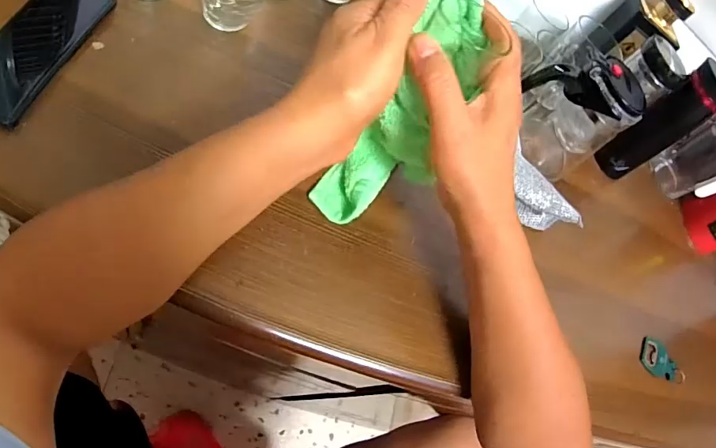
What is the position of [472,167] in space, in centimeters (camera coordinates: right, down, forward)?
(7.6, -3.6, 31.3)

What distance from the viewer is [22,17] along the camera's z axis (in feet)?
1.376

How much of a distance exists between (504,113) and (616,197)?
0.405 meters

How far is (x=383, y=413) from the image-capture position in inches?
47.89

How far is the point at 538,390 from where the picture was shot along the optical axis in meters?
0.335

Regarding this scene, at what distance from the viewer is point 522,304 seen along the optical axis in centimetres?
33.3

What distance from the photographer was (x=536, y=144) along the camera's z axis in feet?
1.987

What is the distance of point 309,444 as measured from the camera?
1.103 metres

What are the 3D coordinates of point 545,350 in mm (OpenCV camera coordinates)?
(138, 97, 336)

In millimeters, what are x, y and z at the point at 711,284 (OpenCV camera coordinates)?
(585, 123, 649)

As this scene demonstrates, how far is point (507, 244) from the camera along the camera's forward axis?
0.329 meters

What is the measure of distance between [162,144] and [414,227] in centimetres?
22.5

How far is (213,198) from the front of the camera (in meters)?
0.276

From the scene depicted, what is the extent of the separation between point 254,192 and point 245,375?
2.686ft

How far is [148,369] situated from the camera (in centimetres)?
100.0
